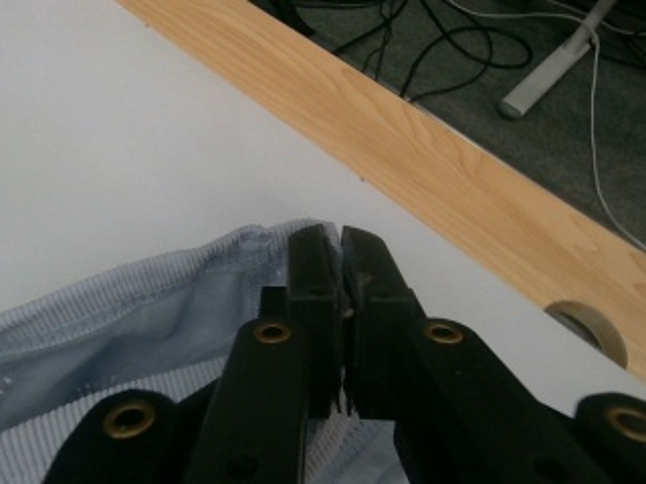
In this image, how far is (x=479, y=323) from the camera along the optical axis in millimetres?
233

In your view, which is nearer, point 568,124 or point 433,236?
point 433,236

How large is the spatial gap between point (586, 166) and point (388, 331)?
1.331 m

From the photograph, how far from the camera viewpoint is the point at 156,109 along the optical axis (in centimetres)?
27.3

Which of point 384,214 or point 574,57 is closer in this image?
point 384,214

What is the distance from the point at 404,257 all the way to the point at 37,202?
0.205 metres

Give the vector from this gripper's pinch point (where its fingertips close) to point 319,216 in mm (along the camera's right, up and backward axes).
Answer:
(-2, 21, -139)

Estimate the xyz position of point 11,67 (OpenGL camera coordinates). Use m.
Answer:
(-0.208, 0.117, -0.274)

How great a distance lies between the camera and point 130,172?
0.813 ft

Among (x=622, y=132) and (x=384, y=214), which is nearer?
(x=384, y=214)

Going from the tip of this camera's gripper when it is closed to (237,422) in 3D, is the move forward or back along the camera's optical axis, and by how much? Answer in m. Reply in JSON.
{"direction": "back", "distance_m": 0.060}

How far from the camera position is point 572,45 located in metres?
1.374

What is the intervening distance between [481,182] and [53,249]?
267 mm

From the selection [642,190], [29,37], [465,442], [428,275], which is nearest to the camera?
[465,442]

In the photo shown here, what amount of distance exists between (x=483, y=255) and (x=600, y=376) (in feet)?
0.284

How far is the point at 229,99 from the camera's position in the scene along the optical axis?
286 millimetres

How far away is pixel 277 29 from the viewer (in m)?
0.359

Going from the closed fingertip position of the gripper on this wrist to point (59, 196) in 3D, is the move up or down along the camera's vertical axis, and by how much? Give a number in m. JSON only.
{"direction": "up", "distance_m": 0.032}

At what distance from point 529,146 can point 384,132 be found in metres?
1.043

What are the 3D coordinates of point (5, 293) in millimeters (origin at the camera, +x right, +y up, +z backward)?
(-156, -25, -202)

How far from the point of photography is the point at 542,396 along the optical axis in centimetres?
22.0

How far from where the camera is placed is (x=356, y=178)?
268 millimetres

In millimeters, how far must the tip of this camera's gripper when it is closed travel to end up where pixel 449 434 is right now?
61

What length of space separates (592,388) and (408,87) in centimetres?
115.8

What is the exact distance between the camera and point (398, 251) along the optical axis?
9.72 inches

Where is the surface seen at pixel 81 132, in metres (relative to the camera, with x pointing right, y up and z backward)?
(-0.148, 0.068, -0.257)

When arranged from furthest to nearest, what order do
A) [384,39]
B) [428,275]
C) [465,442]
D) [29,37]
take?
1. [384,39]
2. [29,37]
3. [428,275]
4. [465,442]
